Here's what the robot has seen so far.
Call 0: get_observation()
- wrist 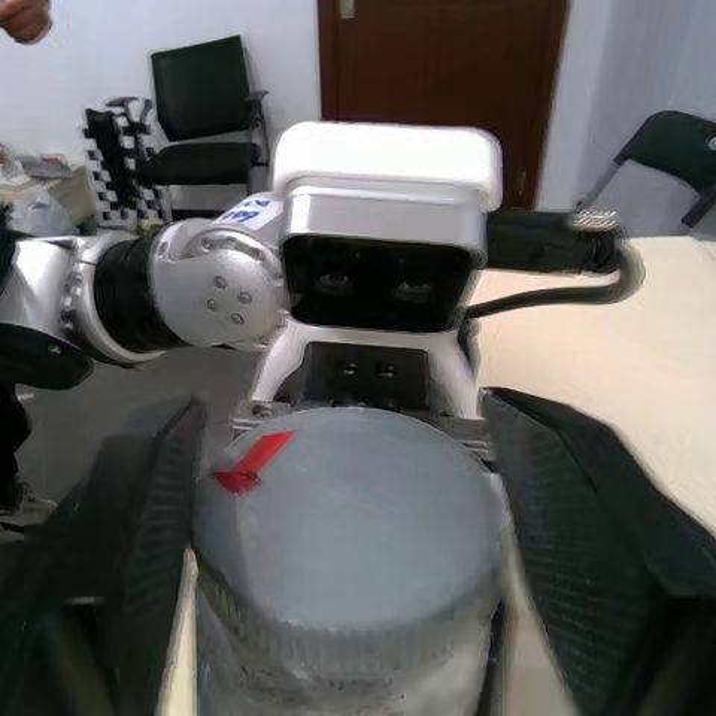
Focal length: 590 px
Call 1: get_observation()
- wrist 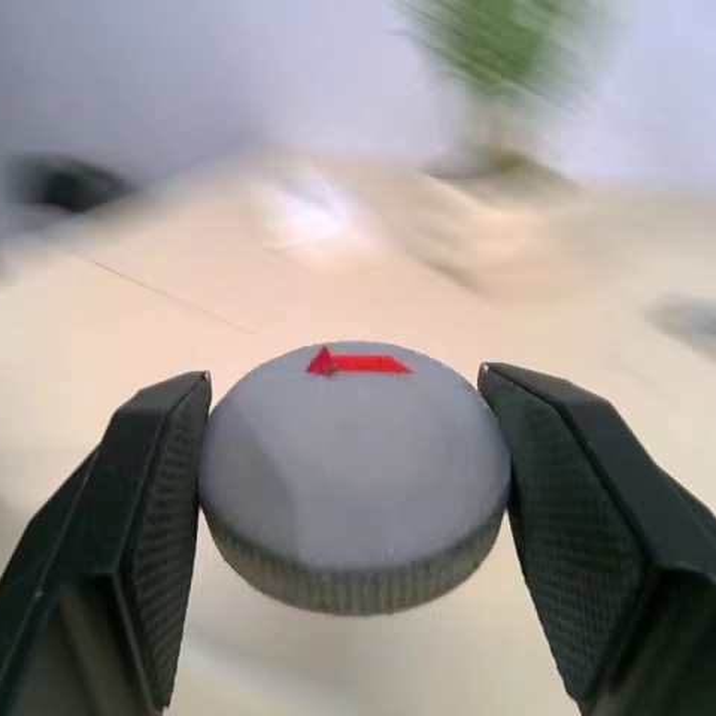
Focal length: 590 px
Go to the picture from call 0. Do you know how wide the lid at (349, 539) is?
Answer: 4.3 cm
